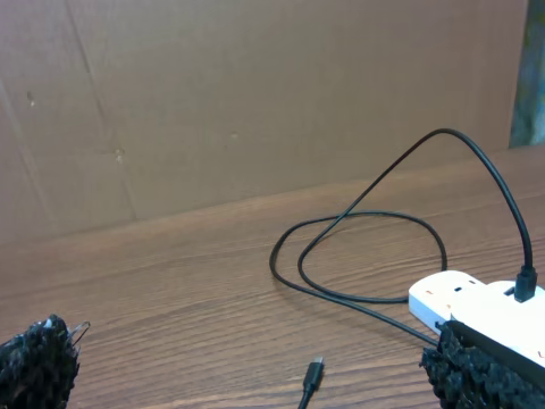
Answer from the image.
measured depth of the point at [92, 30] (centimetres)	51.6
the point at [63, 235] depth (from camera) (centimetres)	62.7
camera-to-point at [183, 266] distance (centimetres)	47.8
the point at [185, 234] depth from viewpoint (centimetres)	55.7
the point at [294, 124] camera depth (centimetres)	60.3
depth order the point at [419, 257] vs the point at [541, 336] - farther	point at [419, 257]
